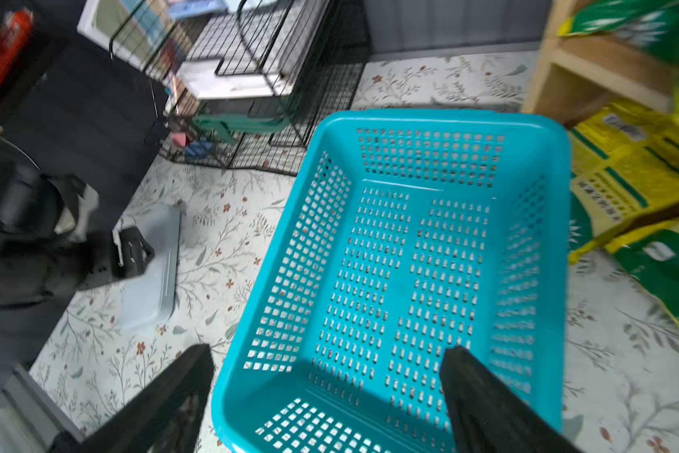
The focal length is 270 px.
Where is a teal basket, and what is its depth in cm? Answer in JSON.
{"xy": [415, 260], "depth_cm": 34.6}
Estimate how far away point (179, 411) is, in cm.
7.6
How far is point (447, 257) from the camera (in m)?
0.336
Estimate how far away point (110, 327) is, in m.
0.483
